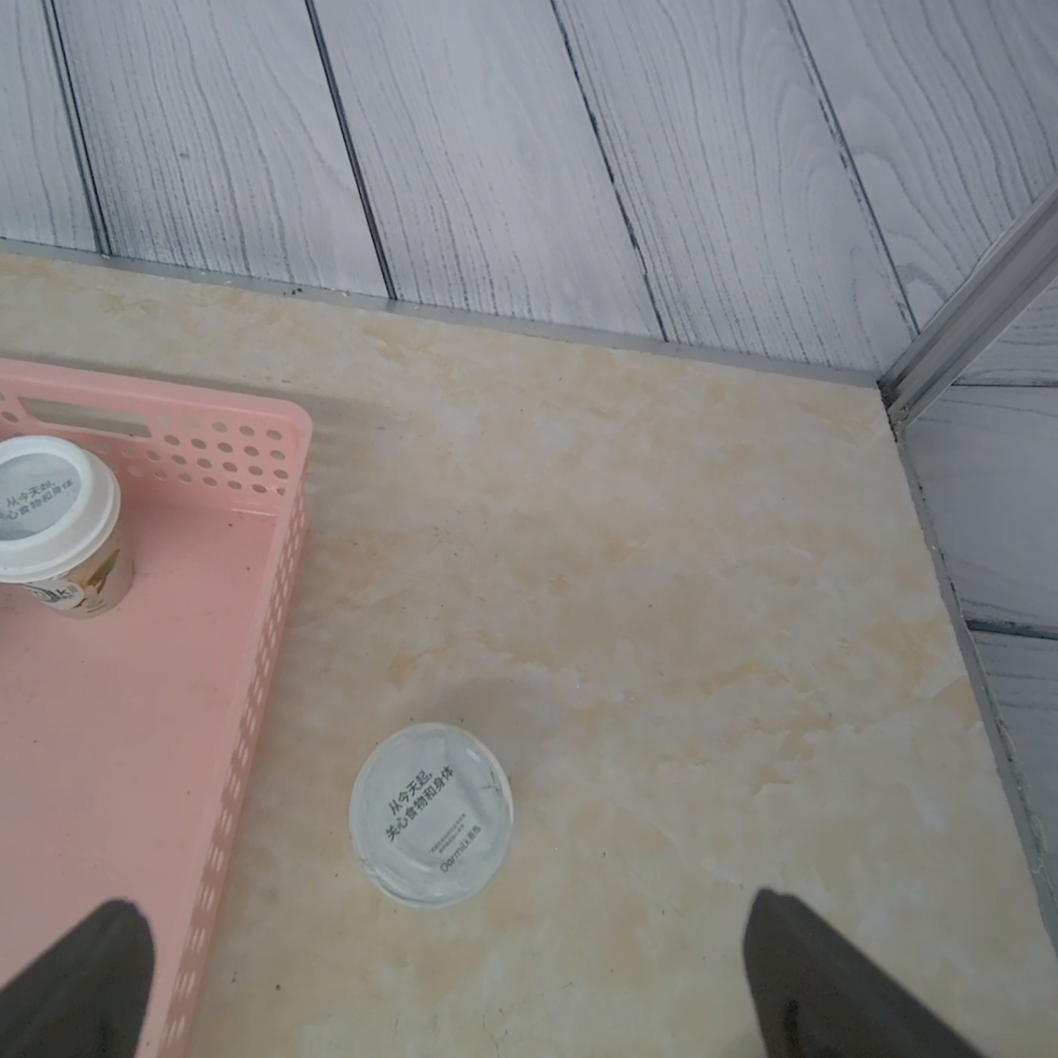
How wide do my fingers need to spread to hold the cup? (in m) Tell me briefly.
0.071 metres wide.
